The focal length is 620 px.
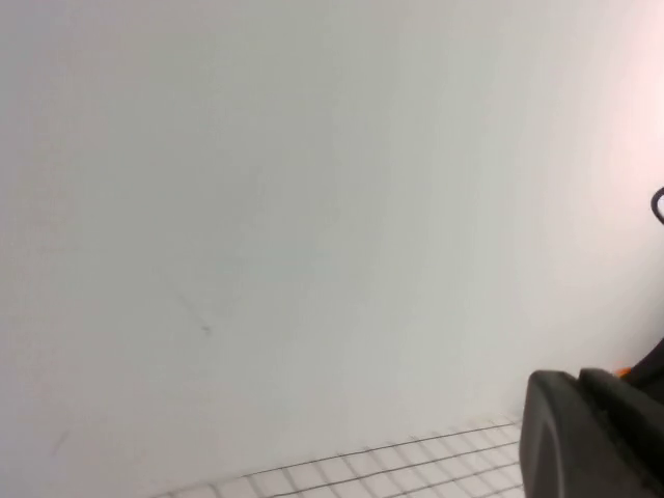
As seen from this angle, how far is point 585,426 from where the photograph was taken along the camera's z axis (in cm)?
8.9

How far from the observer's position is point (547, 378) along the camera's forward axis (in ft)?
0.346

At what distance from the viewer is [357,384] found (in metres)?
0.774

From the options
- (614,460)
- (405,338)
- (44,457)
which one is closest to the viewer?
(614,460)

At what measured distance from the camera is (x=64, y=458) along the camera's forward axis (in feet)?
1.913

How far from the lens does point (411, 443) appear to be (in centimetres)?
93.2

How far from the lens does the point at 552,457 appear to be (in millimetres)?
96

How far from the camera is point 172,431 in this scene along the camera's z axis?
0.639 meters

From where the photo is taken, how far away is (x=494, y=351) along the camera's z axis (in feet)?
3.010

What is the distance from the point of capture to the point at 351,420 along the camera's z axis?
80.1cm

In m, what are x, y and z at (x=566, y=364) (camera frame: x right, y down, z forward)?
(0.398, 0.179, 1.051)

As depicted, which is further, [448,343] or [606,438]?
[448,343]

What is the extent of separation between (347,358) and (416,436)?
0.236m

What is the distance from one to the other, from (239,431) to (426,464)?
344 millimetres

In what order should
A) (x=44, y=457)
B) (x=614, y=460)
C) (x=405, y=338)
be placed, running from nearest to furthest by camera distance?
(x=614, y=460)
(x=44, y=457)
(x=405, y=338)

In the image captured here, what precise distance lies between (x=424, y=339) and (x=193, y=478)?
0.328 m

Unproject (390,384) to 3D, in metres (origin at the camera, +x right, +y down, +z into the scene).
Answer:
(0.081, 0.164, 0.811)

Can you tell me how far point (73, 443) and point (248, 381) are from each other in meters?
0.178

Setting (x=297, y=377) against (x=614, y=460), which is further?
(x=297, y=377)

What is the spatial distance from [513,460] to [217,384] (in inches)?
22.01

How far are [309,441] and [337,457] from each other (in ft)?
0.280

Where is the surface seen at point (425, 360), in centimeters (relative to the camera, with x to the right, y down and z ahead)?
(13.0, 13.7, 83.2)
